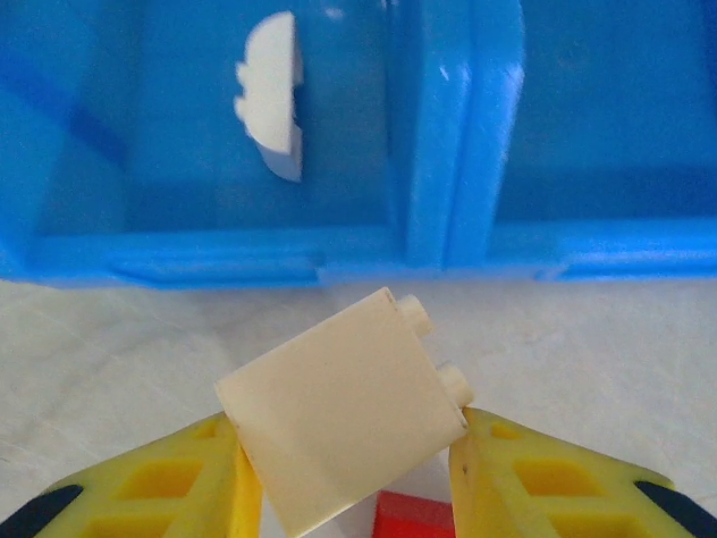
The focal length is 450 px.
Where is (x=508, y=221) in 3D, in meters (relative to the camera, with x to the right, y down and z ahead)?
(0.067, -0.021, 0.200)

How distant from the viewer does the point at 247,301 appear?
20.1 cm

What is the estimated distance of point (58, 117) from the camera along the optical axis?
0.17m

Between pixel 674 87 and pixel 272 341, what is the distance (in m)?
0.22

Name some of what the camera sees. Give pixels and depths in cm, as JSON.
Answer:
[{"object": "tilted cream brick", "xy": [343, 415], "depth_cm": 8.1}, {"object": "blue tray", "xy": [449, 131], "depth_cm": 10.2}]

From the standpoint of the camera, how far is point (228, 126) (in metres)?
0.21

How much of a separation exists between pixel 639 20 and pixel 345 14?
0.14m

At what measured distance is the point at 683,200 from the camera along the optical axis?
19.9cm

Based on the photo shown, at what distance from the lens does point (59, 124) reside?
0.17 meters

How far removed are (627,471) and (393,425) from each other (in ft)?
0.12

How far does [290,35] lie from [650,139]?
0.553ft

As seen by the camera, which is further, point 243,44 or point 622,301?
point 243,44

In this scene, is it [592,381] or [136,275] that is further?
[592,381]

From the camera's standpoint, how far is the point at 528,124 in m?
0.21

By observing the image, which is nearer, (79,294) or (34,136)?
(34,136)

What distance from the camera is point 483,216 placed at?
12.3cm

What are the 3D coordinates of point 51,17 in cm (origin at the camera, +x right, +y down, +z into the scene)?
(-12.0, -9.9, 17.1)

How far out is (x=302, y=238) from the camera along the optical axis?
0.15 metres
